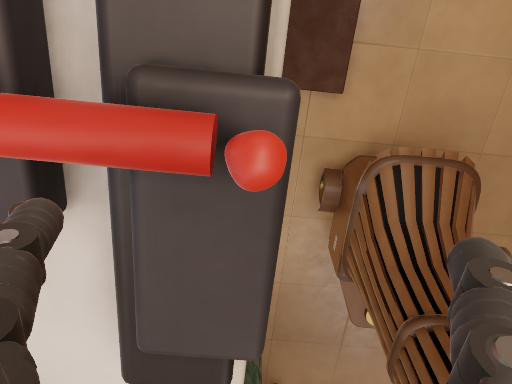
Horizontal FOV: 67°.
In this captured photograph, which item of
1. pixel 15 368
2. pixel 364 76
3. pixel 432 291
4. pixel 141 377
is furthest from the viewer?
pixel 364 76

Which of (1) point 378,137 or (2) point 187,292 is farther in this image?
(1) point 378,137

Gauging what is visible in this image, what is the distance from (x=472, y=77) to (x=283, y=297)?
1.020 metres

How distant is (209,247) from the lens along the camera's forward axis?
234 millimetres

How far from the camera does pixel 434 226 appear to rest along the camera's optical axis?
1.010 meters

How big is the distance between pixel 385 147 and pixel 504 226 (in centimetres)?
56.2

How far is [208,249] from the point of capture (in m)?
0.234

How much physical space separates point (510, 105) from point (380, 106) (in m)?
0.409

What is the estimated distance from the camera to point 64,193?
0.298 m

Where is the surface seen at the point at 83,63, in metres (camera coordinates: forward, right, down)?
(0.265, -0.118, -0.088)

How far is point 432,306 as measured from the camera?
33.53 inches

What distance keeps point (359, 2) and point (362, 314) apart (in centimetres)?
95.3

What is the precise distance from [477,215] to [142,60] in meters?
1.469

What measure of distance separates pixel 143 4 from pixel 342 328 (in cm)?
163.1

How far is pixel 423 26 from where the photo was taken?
1127 millimetres

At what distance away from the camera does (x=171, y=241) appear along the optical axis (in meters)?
0.232

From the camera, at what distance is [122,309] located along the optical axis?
0.281m

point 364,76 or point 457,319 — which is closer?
point 457,319

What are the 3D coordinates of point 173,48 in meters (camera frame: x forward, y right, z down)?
(0.204, -0.043, -0.076)

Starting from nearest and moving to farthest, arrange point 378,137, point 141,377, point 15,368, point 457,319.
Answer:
point 15,368 < point 457,319 < point 141,377 < point 378,137

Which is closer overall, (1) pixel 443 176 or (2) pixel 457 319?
(2) pixel 457 319

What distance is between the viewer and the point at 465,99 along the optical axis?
1.216 m

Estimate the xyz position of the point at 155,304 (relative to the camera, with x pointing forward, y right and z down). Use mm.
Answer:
(253, -65, 73)
